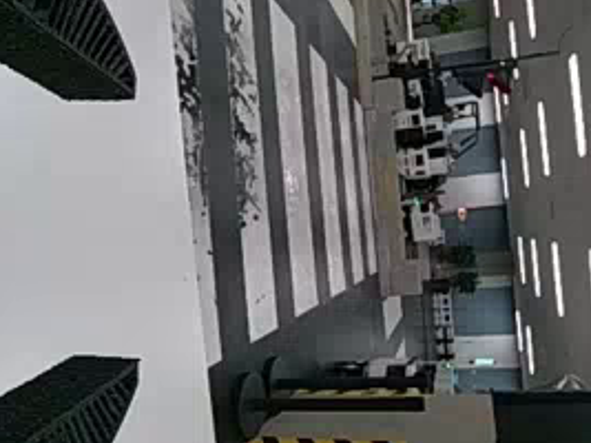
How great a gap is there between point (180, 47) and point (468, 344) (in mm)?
13280

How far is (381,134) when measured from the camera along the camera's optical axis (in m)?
7.428

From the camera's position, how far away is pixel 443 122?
9841 mm

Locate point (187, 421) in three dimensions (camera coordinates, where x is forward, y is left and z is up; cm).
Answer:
(63.0, 14.1, -26.2)

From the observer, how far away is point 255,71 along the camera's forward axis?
3.002 m

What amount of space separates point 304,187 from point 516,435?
255.6 cm

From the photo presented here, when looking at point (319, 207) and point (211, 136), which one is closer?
point (211, 136)

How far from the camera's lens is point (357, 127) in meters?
6.007

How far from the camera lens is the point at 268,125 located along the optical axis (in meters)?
3.113

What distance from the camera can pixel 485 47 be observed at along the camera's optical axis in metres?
13.188

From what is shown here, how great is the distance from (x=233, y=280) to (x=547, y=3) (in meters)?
6.753

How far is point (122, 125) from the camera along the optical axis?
0.571 m

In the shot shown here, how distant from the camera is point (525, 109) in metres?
9.219

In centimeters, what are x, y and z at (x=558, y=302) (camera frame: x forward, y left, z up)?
(779.8, -439.5, -135.0)

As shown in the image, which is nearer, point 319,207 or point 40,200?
point 40,200

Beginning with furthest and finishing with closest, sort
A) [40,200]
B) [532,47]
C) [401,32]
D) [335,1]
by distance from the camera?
[401,32], [532,47], [335,1], [40,200]

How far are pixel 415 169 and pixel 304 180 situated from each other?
586.0 centimetres

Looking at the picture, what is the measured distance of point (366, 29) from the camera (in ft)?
21.737

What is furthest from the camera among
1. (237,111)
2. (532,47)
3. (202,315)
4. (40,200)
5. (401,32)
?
(401,32)

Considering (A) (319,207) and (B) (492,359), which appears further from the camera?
(B) (492,359)

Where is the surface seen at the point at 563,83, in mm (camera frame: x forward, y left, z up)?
(6310, -3607, 1867)

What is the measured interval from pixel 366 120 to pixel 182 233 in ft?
20.310

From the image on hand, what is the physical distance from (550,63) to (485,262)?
7422 millimetres
